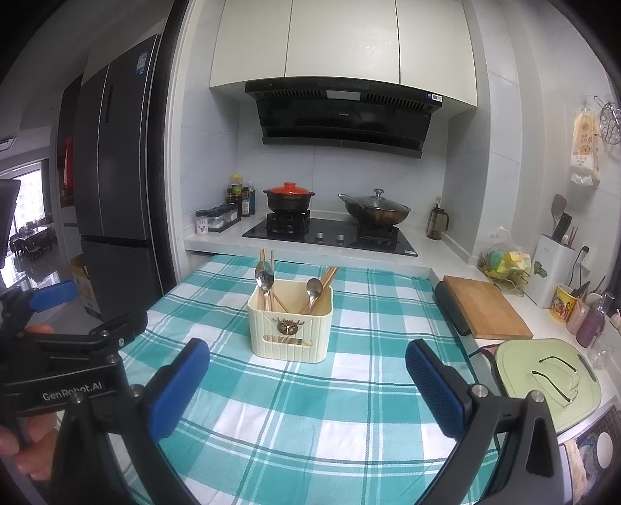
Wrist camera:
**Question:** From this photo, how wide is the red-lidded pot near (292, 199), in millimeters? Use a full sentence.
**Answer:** The real-world width of the red-lidded pot near (292, 199) is close to 196 millimeters.

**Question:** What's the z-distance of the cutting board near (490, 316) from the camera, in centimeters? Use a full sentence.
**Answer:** Relative to the camera, the cutting board near (490, 316) sits at a depth of 47.4 centimeters.

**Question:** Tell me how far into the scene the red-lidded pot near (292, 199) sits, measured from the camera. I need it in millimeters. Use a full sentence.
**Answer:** In camera coordinates, the red-lidded pot near (292, 199) has a depth of 1026 millimeters.

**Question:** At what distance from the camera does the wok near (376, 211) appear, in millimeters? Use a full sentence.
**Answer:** Relative to the camera, the wok near (376, 211) sits at a depth of 923 millimeters.

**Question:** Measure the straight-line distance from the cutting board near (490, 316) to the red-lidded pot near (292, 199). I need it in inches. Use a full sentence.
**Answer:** The distance of the cutting board near (490, 316) from the red-lidded pot near (292, 199) is about 34.8 inches.

